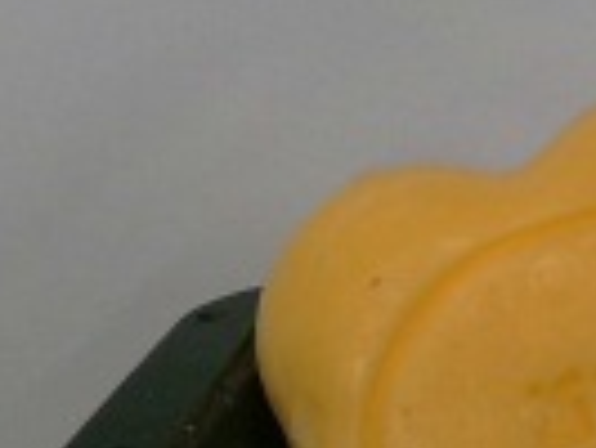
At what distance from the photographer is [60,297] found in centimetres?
13.3

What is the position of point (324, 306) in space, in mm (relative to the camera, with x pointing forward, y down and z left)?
(72, 6, -2)

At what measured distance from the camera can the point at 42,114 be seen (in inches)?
5.71

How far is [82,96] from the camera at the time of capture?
0.145 meters

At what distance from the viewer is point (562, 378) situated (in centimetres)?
6.3

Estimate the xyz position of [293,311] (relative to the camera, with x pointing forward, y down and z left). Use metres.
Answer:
(0.074, 0.007, 0.000)

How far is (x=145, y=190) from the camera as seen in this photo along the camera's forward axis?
0.451ft

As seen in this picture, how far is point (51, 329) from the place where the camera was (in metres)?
0.132

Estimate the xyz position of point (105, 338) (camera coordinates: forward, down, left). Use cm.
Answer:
(13.0, 1.5, 2.3)

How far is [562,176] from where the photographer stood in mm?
71

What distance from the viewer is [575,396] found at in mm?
63

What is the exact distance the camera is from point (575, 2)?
136 mm

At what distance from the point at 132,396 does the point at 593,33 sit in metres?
0.087
